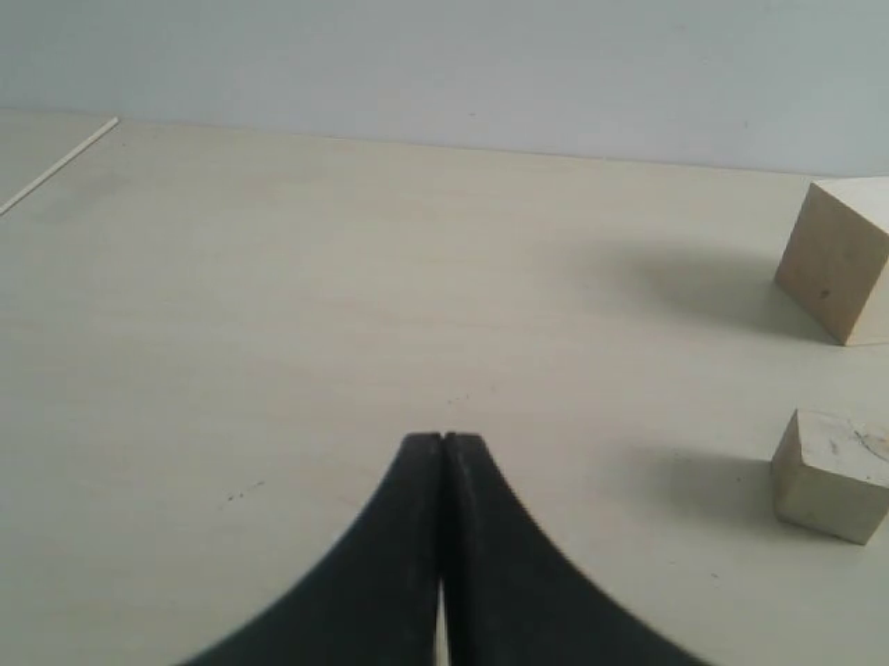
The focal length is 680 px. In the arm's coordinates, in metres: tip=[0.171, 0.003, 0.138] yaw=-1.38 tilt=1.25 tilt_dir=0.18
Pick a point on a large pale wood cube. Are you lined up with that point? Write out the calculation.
Large pale wood cube: pixel (831, 269)
Going straight down, the gripper lands: below the picture
Error right in the picture ≈ 0.251 m
Error up in the picture ≈ 0.283 m
Picture right, in the arm's axes = (cos(yaw), sin(yaw)) = (cos(-1.38), sin(-1.38)) = (0.190, -0.982)
Picture up, in the arm's axes = (-sin(yaw), cos(yaw)) = (0.982, 0.190)
Move = error right × picture right + error up × picture up = 0.251 × (0.190, -0.982) + 0.283 × (0.982, 0.190) = (0.326, -0.193) m
Goal = tip + move = (0.171, 0.003) + (0.326, -0.193) = (0.497, -0.190) m
Length of the move = √(0.326² + (-0.193)²) = 0.379 m
Lined up (within 0.02 m)? 0.379 ≥ 0.02, so no
